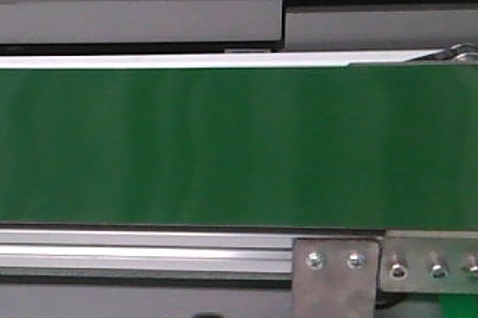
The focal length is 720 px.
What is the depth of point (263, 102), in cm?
38.0
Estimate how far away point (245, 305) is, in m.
0.36
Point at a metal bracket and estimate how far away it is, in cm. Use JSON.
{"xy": [335, 271], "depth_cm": 29.3}
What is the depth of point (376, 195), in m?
0.30
